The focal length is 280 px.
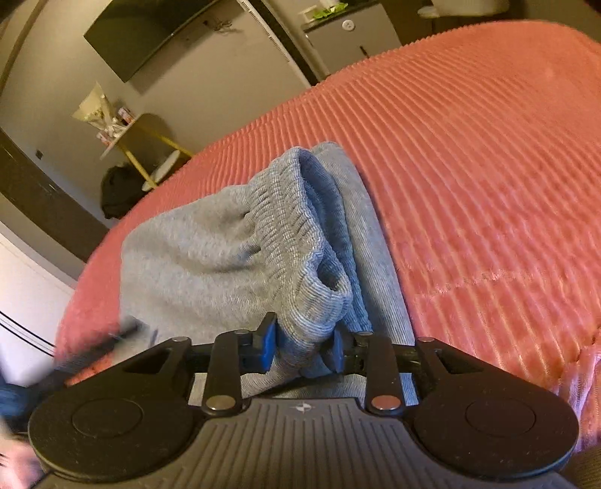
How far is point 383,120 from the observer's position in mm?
327

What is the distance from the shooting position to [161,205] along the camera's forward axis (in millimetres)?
599

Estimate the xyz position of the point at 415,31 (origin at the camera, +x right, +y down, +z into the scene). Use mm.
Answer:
(543, -1126, 972)

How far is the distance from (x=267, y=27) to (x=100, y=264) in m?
1.35

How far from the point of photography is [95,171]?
6.056 feet

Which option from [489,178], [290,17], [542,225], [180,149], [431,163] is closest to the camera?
[542,225]

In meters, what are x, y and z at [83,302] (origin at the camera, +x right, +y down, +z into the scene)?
(-0.676, 0.136, 0.641)

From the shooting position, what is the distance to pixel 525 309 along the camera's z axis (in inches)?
5.55

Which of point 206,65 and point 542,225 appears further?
point 206,65

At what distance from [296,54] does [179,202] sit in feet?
4.03

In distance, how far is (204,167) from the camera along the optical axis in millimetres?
570

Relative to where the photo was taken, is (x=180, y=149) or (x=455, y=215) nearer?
(x=455, y=215)

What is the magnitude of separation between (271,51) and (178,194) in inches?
57.09

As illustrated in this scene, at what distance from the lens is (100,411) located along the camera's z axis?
44mm

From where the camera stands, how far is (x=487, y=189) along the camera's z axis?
0.20 m

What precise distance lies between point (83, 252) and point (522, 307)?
3101 mm

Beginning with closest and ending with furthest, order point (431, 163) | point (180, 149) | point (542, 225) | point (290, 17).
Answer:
1. point (542, 225)
2. point (431, 163)
3. point (290, 17)
4. point (180, 149)

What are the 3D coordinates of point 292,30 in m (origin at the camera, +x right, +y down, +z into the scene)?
(-0.077, -1.298, 1.215)

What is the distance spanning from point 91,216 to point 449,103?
2997 millimetres

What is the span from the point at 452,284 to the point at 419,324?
0.04m

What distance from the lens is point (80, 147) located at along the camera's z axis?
1631 millimetres

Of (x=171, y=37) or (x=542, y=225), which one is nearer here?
(x=542, y=225)

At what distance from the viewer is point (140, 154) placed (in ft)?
6.01
